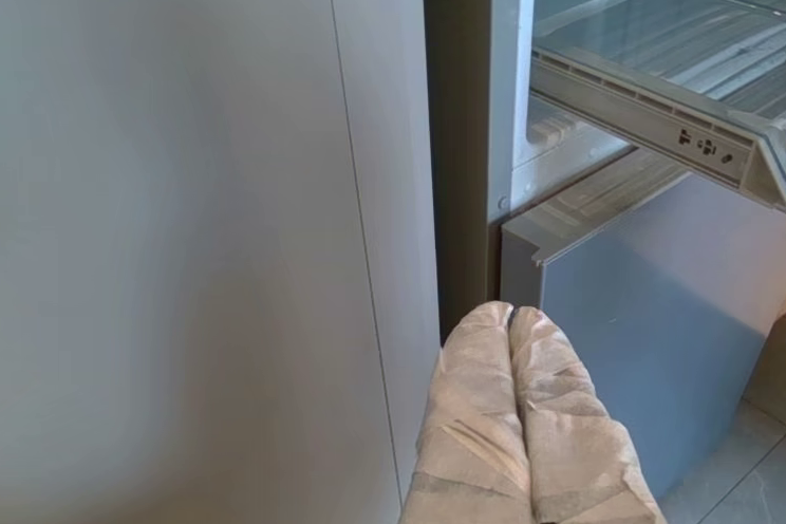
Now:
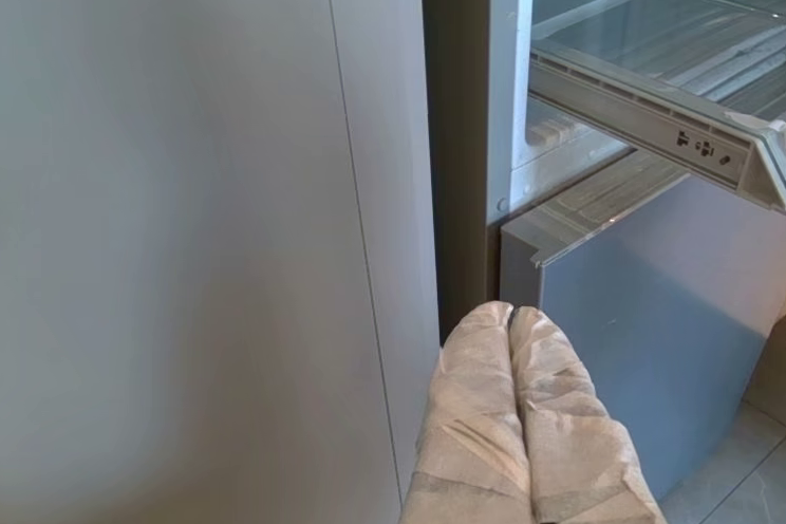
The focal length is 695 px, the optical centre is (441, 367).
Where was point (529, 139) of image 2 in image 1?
[530, 138]
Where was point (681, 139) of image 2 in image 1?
[683, 138]
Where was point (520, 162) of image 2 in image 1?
[521, 160]
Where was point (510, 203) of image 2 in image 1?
[511, 201]
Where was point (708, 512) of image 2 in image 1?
[707, 511]
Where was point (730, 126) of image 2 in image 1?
[732, 124]
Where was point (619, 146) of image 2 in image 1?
[621, 144]
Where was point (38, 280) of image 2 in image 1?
[37, 279]
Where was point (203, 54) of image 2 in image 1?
[203, 51]
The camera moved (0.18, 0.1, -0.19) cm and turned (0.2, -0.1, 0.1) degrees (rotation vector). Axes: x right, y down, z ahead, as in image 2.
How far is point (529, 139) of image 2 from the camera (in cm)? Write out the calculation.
Same point in image 1: (530, 138)
Lens distortion: small
Without the rotation = (530, 138) rotated by (-0.2, 0.1, -0.1) degrees = (531, 140)
Parallax in x = 531 - 529 = 2 px, too small to triangulate
Estimated depth ~ 53.9 cm
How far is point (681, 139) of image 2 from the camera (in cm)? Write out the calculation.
Same point in image 1: (683, 138)
Lens distortion: small
Without the rotation = (683, 138) rotated by (-0.2, 0.1, -0.1) degrees = (684, 140)
Parallax in x = 684 - 681 = 3 px, too small to triangulate
Estimated depth ~ 46.8 cm
